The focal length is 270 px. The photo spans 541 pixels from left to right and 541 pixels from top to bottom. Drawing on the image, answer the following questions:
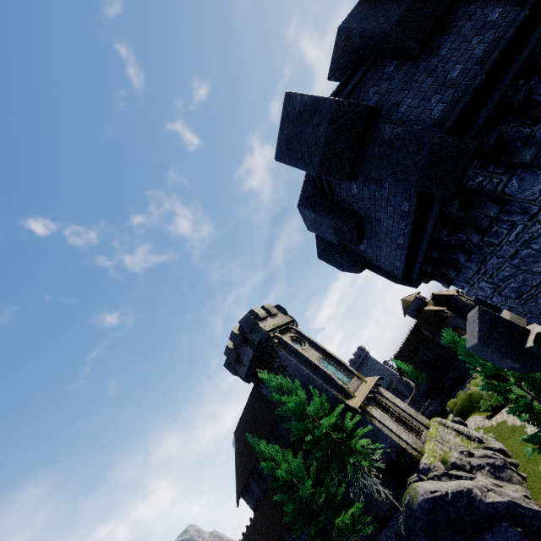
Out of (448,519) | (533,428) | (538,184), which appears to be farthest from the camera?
(533,428)

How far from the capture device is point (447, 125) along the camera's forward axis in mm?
4480

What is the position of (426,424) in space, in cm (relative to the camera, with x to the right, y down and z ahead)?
(1433, 1418, 2486)

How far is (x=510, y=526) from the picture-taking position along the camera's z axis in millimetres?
15039

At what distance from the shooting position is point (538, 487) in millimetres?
17141

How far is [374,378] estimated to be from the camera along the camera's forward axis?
2866 cm

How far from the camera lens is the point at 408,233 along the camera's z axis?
6.32 m

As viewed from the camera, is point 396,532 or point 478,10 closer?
point 478,10

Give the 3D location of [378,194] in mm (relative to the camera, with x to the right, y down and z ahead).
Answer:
(2341, -1643, 5875)

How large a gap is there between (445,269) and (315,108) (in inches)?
218

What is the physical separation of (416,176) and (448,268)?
3823 mm

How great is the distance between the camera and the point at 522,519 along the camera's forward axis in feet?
50.0

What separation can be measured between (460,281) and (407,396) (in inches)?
3090

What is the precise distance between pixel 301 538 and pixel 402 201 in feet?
106

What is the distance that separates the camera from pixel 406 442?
22.2 m

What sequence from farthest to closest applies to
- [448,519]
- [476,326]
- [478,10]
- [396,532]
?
[396,532], [448,519], [476,326], [478,10]

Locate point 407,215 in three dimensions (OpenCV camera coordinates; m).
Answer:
(2.96, -1.20, 5.86)

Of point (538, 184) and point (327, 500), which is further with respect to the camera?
point (327, 500)

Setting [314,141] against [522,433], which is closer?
[314,141]

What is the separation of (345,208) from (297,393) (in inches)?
699

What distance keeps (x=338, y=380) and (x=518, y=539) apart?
13932 millimetres

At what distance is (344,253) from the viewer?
984 centimetres

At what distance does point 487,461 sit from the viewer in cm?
1927
